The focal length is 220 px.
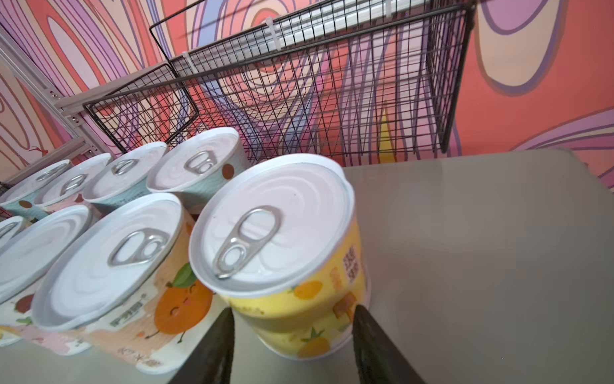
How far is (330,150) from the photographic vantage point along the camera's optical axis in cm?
42.8

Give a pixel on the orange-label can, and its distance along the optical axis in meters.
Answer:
(121,255), 0.105 meters

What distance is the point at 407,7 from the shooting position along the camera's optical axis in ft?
0.775

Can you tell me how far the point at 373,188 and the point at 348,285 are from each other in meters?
0.103

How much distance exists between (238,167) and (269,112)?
282 millimetres

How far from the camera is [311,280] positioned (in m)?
0.073

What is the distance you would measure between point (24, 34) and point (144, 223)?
67.6cm

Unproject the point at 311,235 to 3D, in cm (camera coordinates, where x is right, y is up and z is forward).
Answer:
(0.1, -1.5, 8.2)

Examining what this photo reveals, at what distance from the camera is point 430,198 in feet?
0.518

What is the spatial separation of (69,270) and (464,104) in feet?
1.402

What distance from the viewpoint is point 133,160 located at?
0.198 meters

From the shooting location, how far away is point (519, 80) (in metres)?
0.292

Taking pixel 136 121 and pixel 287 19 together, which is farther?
pixel 136 121

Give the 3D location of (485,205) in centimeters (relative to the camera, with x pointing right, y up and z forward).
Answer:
(10.7, -0.7, 14.4)

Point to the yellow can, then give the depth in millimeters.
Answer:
(273, 226), 88 millimeters

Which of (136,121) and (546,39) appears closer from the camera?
(546,39)

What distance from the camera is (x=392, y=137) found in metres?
0.380

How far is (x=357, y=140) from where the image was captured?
1.309ft

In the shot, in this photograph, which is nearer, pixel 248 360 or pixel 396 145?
pixel 248 360
